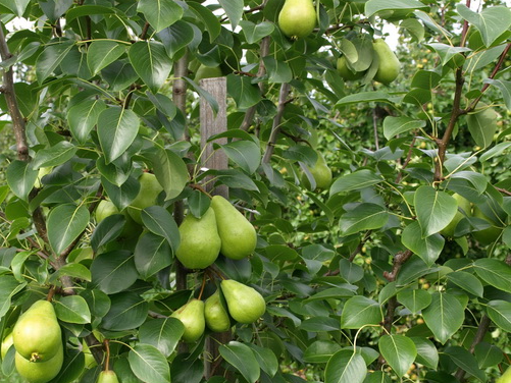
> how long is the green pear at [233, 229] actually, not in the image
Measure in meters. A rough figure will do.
0.1 m.
